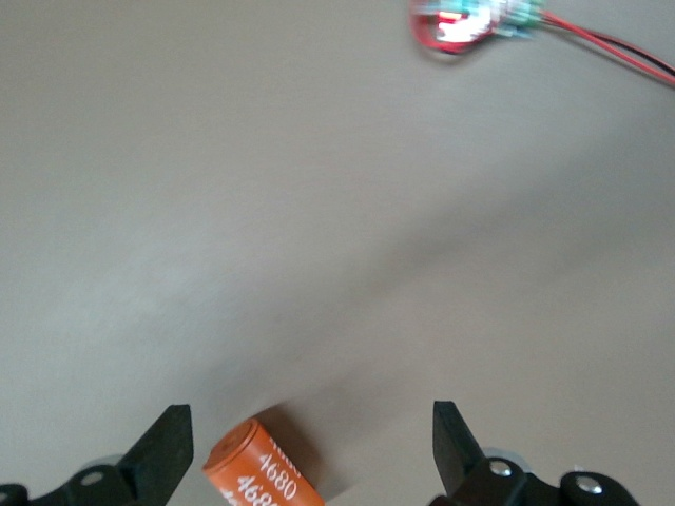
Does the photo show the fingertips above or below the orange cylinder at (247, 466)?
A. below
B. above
B
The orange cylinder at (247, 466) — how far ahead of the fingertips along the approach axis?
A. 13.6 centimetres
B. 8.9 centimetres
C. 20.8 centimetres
B
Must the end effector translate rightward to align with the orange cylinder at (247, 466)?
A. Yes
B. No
B
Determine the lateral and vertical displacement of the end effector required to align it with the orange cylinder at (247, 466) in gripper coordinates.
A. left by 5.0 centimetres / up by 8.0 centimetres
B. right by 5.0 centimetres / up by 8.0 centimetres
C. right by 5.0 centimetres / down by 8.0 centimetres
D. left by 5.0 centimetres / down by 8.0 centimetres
D
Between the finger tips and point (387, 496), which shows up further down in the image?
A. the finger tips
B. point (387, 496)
B
